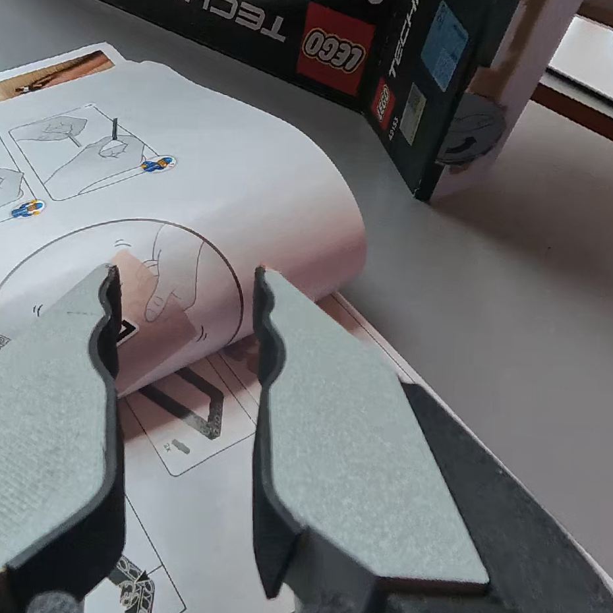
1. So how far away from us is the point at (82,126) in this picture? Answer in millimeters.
It's roughly 236 mm from the lens.
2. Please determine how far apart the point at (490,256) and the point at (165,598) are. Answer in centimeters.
They're about 20.3 cm apart.
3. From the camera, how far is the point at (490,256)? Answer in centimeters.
Looks like 27.0 cm.
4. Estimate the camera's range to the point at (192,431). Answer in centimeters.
I'd say 18.3 cm.
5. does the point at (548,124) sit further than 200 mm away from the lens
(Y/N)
Y
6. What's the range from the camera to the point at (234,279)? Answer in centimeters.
Estimated at 17.9 cm.
